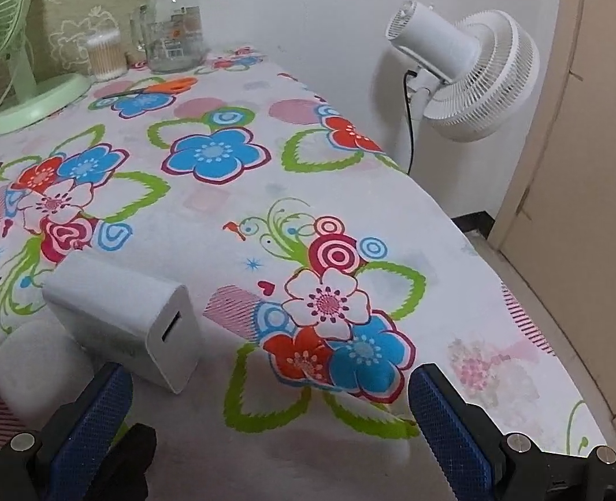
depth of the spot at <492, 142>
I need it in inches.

38.2

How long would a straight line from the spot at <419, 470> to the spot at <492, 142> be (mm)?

1096

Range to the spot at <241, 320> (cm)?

15.6

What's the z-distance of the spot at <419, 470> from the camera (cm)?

10.9

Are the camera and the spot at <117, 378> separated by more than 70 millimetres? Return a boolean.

True

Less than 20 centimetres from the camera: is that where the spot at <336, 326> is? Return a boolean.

True

